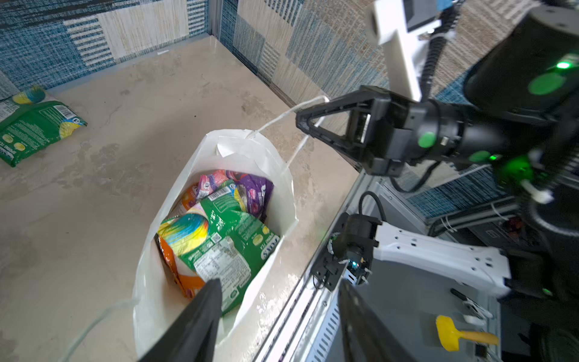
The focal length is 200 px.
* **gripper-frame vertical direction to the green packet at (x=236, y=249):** down
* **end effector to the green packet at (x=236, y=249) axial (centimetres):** 15.9
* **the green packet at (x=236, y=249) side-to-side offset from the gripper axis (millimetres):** 58 to the left
